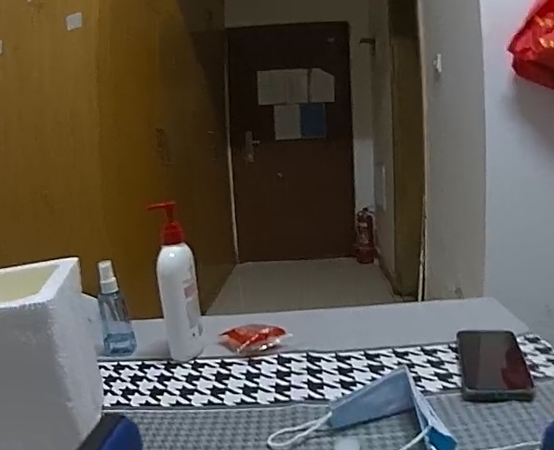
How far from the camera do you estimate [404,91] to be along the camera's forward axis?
286.2cm

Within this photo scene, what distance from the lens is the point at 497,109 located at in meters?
1.384

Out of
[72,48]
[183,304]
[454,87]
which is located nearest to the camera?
[183,304]

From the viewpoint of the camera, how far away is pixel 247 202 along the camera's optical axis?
4197 millimetres

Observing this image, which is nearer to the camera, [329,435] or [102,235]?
[329,435]

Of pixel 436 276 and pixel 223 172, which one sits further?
pixel 223 172

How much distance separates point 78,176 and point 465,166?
1.377m

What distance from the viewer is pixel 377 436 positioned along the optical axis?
39.9 centimetres

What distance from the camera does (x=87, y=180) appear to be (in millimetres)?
1627

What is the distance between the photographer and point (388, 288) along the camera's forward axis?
10.715 feet

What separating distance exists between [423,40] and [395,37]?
77.7cm

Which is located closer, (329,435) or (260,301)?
(329,435)

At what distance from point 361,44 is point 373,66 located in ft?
0.875

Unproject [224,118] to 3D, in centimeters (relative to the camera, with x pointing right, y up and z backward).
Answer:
(-45.0, 90.2, -402.4)

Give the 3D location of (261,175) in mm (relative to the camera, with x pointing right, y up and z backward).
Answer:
(-139, 427, -4152)

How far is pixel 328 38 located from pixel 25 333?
401.1 centimetres

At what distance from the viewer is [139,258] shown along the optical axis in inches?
77.48

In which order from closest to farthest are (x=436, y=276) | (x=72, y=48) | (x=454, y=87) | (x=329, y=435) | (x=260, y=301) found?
(x=329, y=435) < (x=72, y=48) < (x=454, y=87) < (x=436, y=276) < (x=260, y=301)

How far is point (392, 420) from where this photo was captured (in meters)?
0.424

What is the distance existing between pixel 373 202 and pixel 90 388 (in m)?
3.824

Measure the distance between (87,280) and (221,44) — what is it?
268.5cm

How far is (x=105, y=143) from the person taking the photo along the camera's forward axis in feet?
5.447

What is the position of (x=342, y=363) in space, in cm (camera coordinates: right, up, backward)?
(7.7, -16.5, -55.7)
